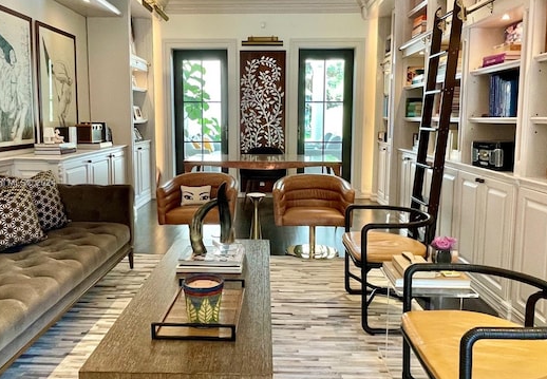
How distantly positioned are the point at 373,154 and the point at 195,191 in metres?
3.80

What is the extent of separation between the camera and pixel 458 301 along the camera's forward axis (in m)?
3.33

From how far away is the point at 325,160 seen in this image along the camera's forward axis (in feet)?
16.8

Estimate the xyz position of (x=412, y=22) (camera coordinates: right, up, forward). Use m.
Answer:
(1.52, 1.83, 5.37)

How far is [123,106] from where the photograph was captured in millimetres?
5926

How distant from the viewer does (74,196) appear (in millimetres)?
3563

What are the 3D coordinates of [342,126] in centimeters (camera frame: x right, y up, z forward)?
(108, 99, 766)

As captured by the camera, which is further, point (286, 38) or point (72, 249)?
point (286, 38)

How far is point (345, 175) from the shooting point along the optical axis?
7.80 meters

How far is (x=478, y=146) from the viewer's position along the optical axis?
137 inches

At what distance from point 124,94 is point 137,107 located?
967 mm

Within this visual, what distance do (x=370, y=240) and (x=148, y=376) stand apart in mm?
1963

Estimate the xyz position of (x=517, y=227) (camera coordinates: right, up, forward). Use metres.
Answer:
(1.41, -0.22, 2.86)

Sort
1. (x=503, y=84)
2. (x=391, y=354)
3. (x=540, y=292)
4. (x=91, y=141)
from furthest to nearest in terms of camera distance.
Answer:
(x=91, y=141) > (x=503, y=84) > (x=391, y=354) > (x=540, y=292)

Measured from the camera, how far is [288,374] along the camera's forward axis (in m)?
2.37

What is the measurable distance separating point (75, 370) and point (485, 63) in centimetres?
323

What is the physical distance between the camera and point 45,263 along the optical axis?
261 cm

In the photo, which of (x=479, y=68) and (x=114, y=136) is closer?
(x=479, y=68)

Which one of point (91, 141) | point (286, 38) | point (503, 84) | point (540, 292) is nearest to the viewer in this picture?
point (540, 292)

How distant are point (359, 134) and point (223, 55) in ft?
7.93

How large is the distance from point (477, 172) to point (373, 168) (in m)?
4.16

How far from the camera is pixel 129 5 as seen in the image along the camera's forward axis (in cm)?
582

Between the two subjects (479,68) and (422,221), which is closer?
(422,221)
